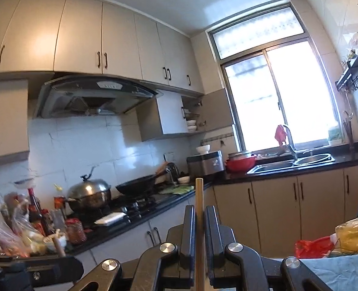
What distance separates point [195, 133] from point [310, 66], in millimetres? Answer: about 1570 mm
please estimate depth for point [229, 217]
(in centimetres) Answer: about 150.7 cm
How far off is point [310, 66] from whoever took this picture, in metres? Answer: about 1.452 m
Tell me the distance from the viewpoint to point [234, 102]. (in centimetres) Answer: about 205.7 cm
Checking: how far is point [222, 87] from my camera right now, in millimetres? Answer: about 2024 mm
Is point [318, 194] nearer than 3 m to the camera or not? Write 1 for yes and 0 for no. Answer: 1
